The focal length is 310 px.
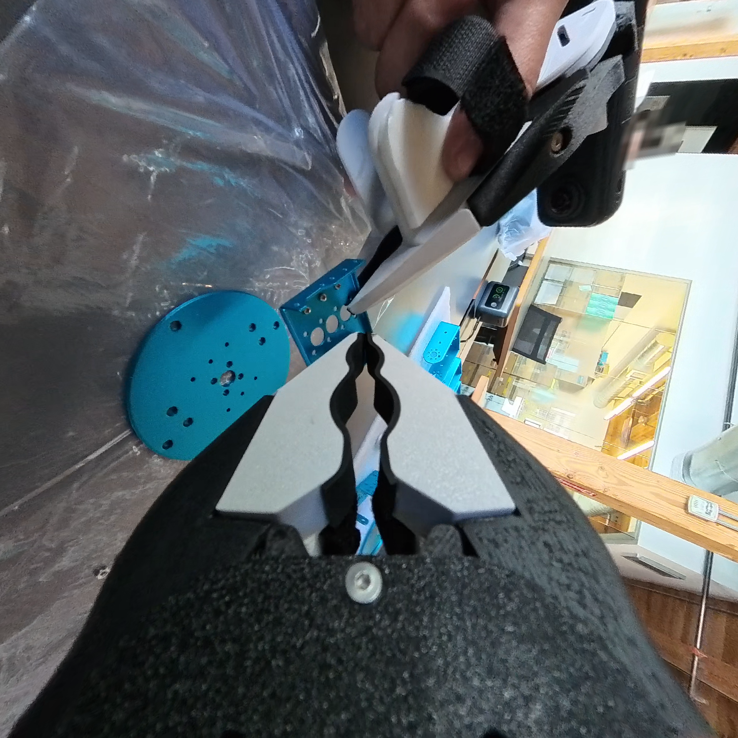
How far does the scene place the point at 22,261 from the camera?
79 mm

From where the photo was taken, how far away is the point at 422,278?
1.020 feet

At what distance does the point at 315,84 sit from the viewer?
0.436 feet

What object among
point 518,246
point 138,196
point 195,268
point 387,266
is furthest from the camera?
point 518,246

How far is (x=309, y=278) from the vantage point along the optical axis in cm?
17.1

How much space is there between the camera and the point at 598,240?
478.1 cm

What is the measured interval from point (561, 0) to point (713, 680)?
473.1 centimetres

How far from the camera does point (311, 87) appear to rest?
5.19 inches

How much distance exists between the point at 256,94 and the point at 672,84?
7636 mm

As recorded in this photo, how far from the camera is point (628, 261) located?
14.902ft

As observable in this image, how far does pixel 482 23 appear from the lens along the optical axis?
0.306ft

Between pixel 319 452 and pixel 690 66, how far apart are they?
7.67 m

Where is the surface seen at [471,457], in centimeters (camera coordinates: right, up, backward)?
(2.5, -2.2, -7.5)

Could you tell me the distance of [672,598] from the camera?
393.9cm

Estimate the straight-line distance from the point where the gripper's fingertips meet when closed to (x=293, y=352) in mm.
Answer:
52

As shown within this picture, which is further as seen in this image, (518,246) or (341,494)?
(518,246)

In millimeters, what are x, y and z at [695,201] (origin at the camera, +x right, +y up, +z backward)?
(4972, 2552, -4709)

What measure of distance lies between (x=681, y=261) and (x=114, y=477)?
6393 millimetres

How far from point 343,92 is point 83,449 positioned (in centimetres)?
18.5

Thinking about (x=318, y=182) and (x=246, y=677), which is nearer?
(x=246, y=677)

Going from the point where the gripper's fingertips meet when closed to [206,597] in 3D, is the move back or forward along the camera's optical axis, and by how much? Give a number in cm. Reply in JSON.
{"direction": "back", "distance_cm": 10.4}

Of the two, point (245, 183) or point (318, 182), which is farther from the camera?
point (318, 182)

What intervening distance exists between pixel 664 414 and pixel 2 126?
4.95m

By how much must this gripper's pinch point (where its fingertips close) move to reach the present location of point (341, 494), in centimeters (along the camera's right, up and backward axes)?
(-0.6, -4.5, 8.0)

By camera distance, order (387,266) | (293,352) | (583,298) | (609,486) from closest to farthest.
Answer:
(387,266)
(293,352)
(609,486)
(583,298)

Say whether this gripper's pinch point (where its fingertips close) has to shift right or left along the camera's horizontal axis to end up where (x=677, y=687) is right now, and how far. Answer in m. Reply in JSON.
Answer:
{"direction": "right", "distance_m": 0.043}

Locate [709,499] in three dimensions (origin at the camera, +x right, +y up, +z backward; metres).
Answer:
(2.131, -0.819, -1.938)
